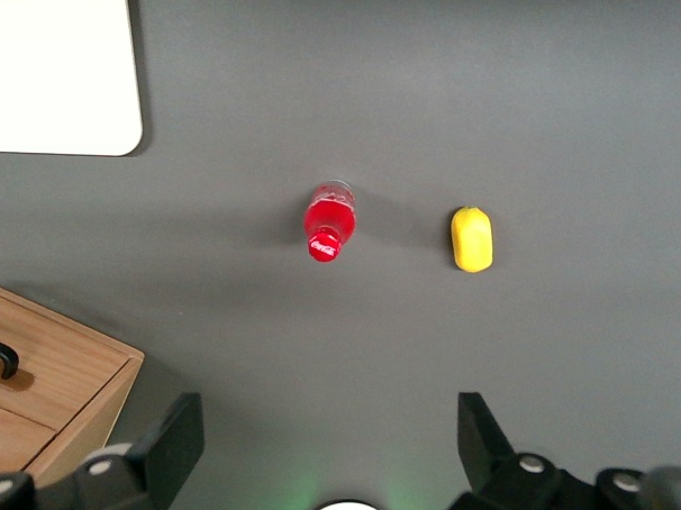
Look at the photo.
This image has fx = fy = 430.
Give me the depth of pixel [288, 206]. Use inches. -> 21.3 in
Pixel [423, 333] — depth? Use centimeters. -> 59.4 cm
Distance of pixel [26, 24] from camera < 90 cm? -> yep
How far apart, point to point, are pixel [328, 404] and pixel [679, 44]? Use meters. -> 0.628 m
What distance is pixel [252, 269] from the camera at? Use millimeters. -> 569 mm
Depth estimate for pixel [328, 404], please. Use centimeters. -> 63.8 cm
